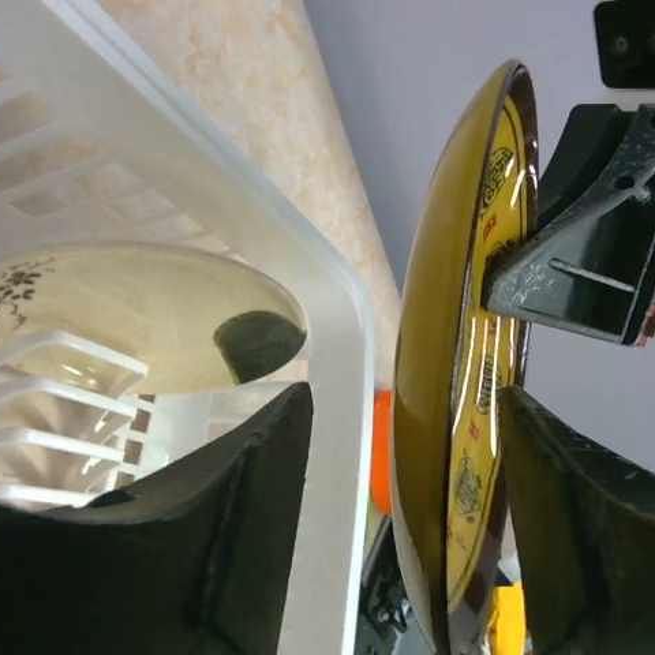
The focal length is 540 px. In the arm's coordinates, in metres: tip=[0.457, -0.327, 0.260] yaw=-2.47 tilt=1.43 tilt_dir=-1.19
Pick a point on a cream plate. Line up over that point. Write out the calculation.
Cream plate: at (152, 300)
Where the gripper would land: (26, 443)
Offset right in the picture: about 0.017 m
Offset up in the picture: about 0.067 m
Picture right, in the arm's axes = (cos(yaw), sin(yaw)) = (cos(-2.47), sin(-2.47)) = (-0.783, -0.622)
Picture up, in the arm's axes = (-sin(yaw), cos(yaw)) = (0.622, -0.783)
Move = offset right * picture right + offset up * picture up = 0.017 * (-0.783, -0.622) + 0.067 * (0.622, -0.783) = (0.028, -0.063) m
Target = tip + move = (0.457, -0.327) + (0.028, -0.063) = (0.485, -0.390) m
Length of the move = sqrt(0.028^2 + (-0.063)^2) = 0.069 m
Already lined up (within 0.02 m)? 0.069 >= 0.02, so no
